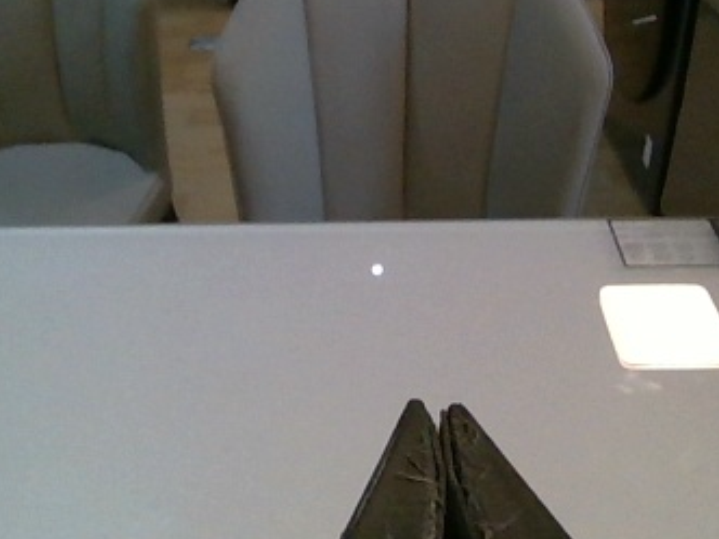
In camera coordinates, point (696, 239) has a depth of 79cm.
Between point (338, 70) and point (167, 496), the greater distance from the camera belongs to point (338, 70).
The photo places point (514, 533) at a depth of 8cm.
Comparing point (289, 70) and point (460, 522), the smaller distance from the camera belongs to point (460, 522).
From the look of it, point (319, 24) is 98cm from the camera.
